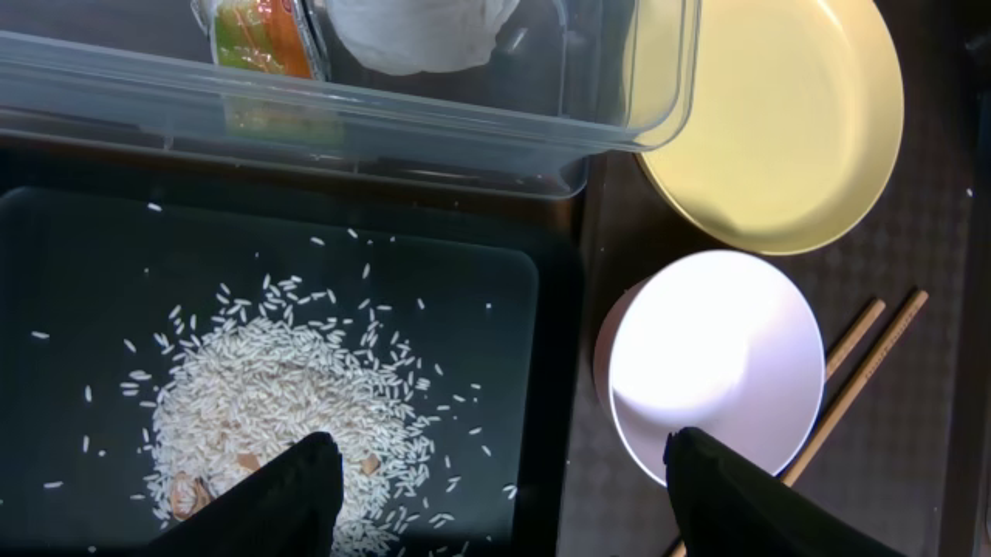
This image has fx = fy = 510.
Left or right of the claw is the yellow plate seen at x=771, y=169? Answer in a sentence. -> In the photo, the yellow plate seen at x=771, y=169 is found to the right of the gripper.
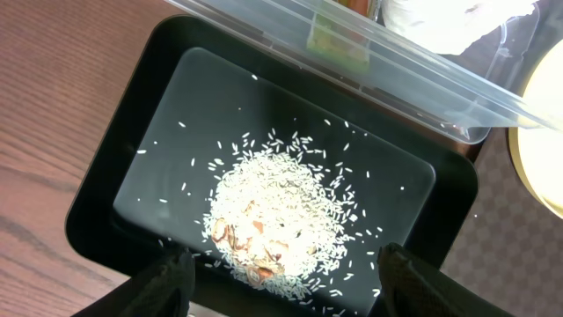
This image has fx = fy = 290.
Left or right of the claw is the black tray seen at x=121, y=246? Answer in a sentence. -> In the photo, the black tray seen at x=121, y=246 is found to the left of the gripper.
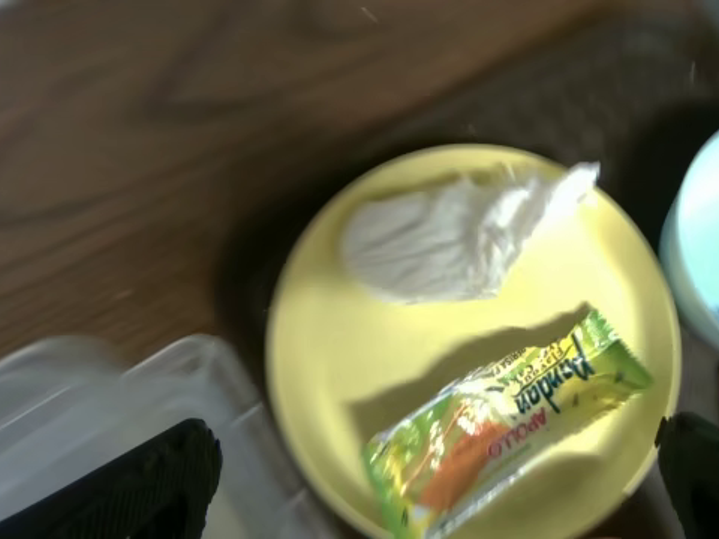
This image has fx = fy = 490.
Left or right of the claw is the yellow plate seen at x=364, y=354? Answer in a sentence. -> In the photo, the yellow plate seen at x=364, y=354 is found to the left of the gripper.
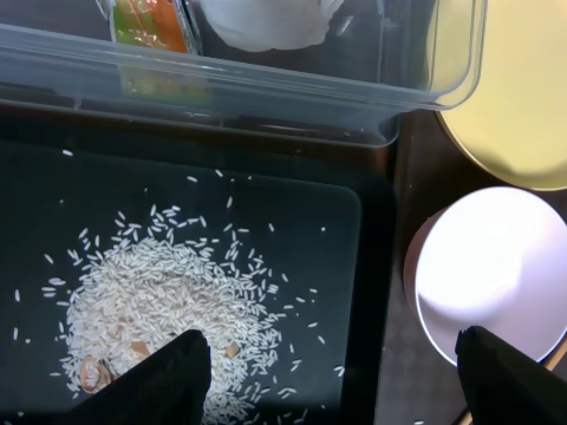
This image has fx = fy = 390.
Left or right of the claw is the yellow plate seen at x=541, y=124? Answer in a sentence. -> In the photo, the yellow plate seen at x=541, y=124 is found to the right of the gripper.
